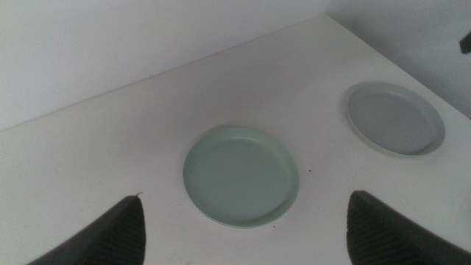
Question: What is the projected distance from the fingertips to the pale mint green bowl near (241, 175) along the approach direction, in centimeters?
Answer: 37.6

